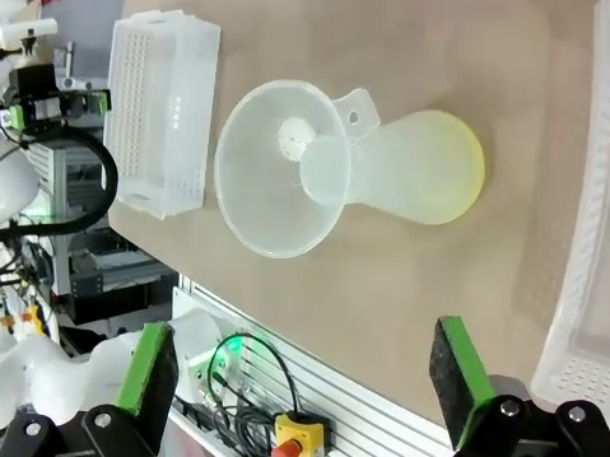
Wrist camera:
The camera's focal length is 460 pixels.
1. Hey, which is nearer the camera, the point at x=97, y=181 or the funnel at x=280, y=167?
The funnel at x=280, y=167.
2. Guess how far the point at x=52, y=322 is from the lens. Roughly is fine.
1646 millimetres.
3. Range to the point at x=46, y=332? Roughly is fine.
1684 millimetres.
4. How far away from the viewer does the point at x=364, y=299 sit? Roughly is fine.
497 millimetres.
